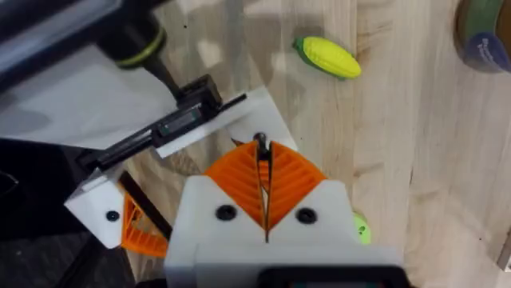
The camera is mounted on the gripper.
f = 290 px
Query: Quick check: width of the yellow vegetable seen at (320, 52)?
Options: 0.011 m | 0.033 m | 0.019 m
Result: 0.033 m
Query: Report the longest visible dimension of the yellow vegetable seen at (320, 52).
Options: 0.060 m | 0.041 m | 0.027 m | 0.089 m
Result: 0.089 m
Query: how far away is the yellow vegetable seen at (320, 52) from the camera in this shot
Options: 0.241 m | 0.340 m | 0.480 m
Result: 0.340 m
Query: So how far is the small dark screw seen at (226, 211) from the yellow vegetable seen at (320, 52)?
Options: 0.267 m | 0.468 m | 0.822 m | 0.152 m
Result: 0.267 m
